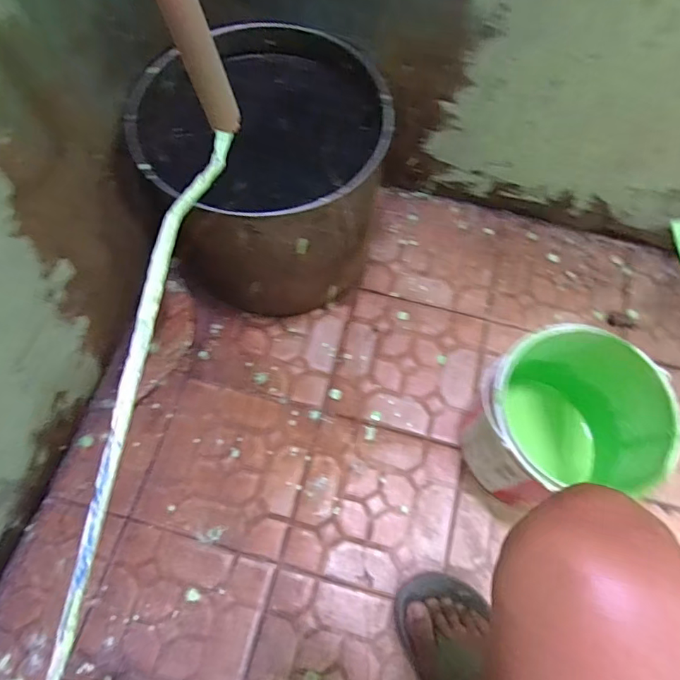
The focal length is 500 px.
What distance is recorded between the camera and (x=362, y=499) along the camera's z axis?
0.648 meters

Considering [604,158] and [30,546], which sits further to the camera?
[604,158]

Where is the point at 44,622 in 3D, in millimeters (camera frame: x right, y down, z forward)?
(-353, 337, 593)

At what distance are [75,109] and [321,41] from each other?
0.301 m

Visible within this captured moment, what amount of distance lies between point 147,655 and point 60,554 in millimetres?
164

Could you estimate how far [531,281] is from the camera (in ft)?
2.543

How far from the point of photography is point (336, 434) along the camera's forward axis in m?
0.680

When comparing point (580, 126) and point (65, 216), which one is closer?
point (65, 216)

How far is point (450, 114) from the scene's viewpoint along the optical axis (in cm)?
69.3

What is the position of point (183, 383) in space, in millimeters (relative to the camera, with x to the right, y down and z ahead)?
(-223, 62, 707)

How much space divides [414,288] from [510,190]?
0.715ft

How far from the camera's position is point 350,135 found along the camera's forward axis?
2.028 ft

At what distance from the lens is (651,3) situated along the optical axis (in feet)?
1.671

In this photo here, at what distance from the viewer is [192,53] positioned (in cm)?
28.8

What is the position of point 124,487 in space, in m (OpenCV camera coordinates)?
(-0.279, 0.192, 0.643)

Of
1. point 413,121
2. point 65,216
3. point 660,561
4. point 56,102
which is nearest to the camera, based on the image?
point 660,561

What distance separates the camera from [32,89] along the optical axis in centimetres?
44.7

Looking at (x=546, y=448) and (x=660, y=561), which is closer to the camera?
(x=660, y=561)

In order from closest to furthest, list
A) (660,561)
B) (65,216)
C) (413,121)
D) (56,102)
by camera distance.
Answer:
(660,561), (56,102), (65,216), (413,121)

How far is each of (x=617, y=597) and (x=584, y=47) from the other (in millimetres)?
589

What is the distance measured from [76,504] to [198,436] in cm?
17.2

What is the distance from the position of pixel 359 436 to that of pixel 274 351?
0.574 feet

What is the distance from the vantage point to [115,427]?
232mm
